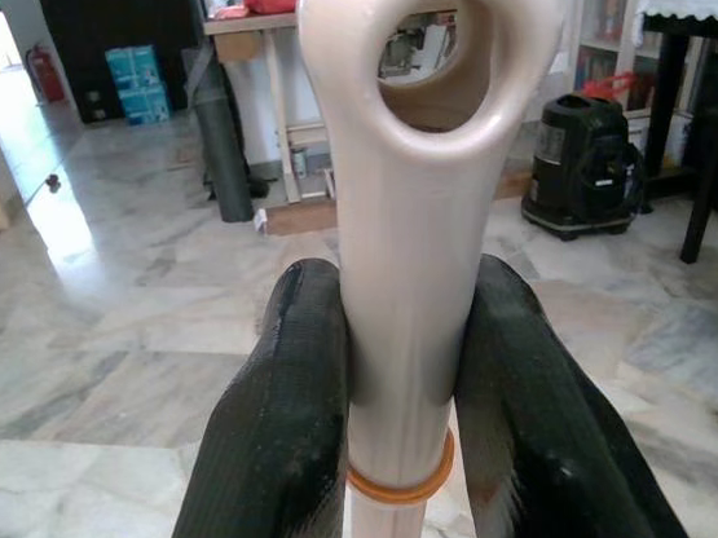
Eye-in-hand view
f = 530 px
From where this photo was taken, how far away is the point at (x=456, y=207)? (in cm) 6.7
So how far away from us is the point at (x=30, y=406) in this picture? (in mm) 1290
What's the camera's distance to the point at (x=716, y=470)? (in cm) 99.5
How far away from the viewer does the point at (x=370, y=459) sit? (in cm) 10.2
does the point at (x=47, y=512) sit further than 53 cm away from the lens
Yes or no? yes
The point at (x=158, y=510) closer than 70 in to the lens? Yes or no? yes
